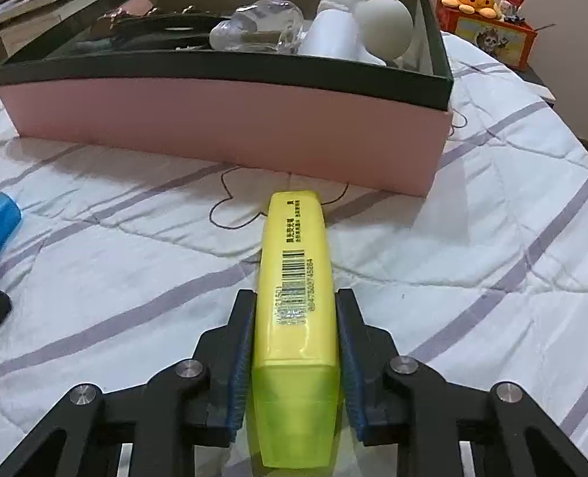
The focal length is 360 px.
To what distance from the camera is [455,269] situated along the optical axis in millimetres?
126

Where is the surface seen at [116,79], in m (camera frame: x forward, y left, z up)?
(0.141, 0.085, 0.075)

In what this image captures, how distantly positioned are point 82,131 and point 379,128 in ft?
0.541

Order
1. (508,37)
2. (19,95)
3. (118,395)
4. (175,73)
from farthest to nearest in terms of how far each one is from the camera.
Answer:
1. (508,37)
2. (19,95)
3. (175,73)
4. (118,395)

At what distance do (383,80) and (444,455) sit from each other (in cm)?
11.7

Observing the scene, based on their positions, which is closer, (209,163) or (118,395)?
(118,395)

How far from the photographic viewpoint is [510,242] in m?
0.132

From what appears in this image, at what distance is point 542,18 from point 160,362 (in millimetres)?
1508

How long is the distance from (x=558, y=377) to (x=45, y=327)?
19.3cm

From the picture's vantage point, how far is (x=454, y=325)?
11.2cm

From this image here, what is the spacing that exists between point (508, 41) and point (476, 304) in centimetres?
114.4

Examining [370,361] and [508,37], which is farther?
[508,37]

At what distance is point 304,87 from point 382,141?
3.8cm

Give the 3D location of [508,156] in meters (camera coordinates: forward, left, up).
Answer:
(0.167, -0.119, 0.043)

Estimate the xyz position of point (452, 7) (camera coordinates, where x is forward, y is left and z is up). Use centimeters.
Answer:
(82.3, -48.2, 68.6)

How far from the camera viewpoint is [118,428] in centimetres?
6.4

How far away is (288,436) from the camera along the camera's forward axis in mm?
85

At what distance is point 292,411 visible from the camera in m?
0.087

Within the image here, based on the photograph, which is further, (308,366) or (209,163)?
(209,163)

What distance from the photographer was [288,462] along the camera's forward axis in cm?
8.4

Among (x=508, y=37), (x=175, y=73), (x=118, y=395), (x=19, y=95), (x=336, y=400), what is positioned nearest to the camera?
(x=118, y=395)

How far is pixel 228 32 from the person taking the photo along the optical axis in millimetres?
187

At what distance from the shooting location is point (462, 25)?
845 mm
